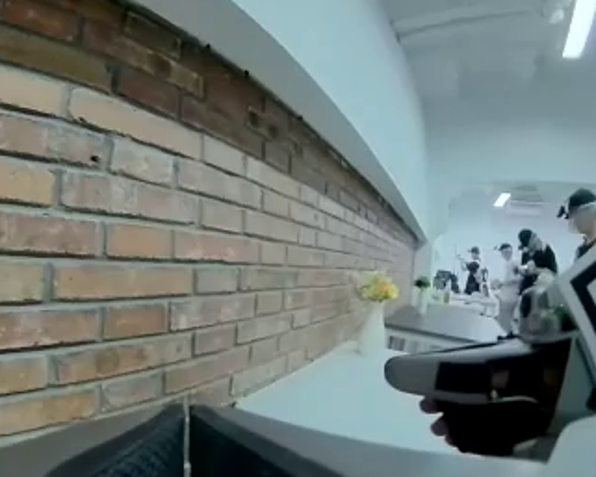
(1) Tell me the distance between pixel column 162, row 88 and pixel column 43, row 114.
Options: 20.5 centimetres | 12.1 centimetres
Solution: 20.5 centimetres
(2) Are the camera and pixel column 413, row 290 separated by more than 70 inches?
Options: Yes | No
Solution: Yes
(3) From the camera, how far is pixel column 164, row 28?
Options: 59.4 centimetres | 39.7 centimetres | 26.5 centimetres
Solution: 39.7 centimetres
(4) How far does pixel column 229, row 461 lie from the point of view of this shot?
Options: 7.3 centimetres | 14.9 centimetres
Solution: 7.3 centimetres
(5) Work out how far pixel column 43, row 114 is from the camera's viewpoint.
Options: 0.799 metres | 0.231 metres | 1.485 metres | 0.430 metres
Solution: 0.231 metres
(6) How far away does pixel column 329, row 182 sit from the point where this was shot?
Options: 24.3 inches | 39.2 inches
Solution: 39.2 inches
